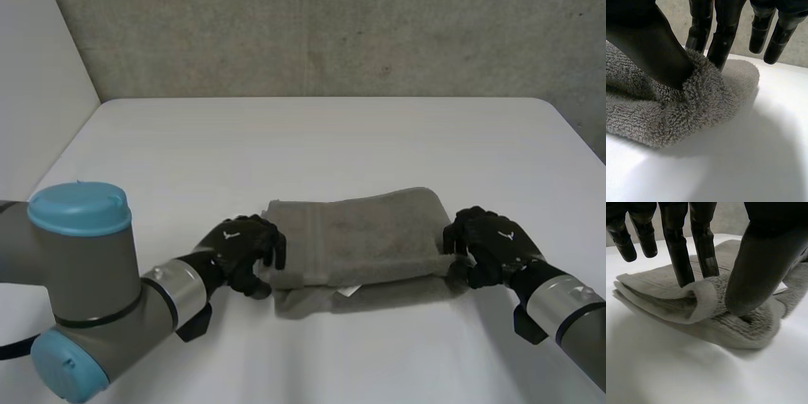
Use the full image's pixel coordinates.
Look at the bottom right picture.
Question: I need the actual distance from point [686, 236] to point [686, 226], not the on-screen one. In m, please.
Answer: 0.049 m.

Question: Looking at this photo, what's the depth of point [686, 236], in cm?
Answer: 82.3 cm.

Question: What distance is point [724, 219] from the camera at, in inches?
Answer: 37.4 in.

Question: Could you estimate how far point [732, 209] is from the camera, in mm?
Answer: 956 mm.

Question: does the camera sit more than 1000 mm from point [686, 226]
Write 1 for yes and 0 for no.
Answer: 0

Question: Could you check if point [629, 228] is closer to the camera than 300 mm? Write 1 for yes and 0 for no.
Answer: 0

